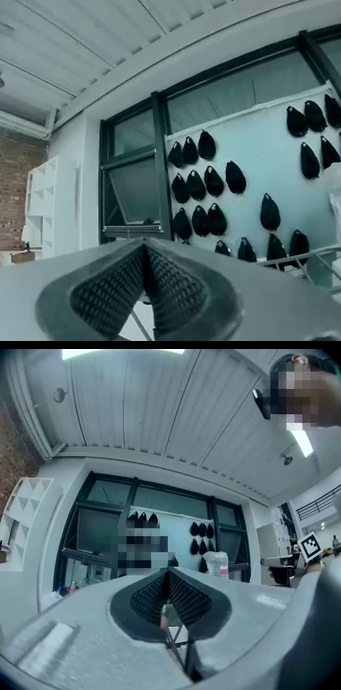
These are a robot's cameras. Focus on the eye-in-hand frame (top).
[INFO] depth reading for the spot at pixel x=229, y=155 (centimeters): 147
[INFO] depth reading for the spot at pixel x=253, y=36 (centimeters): 125
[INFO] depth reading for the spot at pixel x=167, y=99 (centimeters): 199
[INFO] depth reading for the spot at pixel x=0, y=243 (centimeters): 158
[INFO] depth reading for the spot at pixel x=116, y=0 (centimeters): 100
